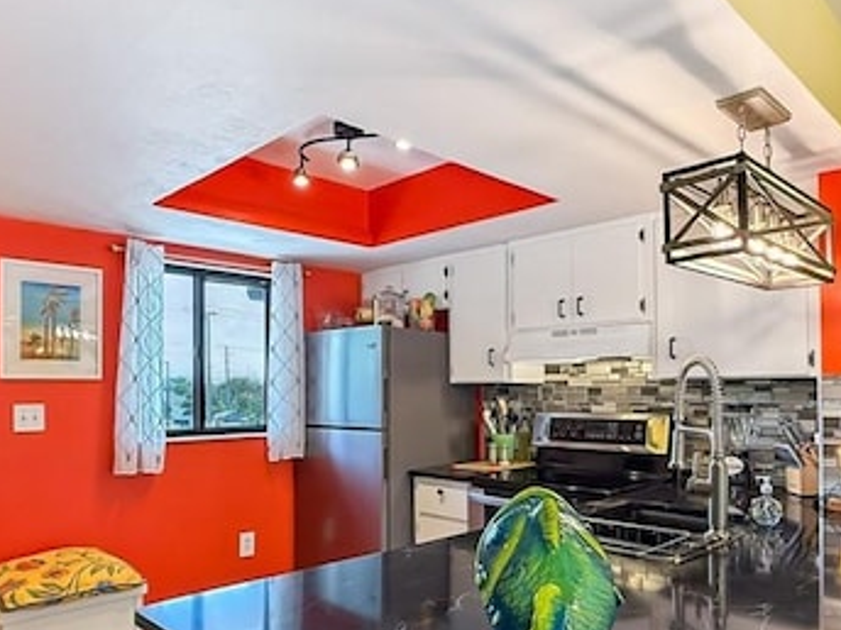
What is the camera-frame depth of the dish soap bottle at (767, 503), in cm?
226.3
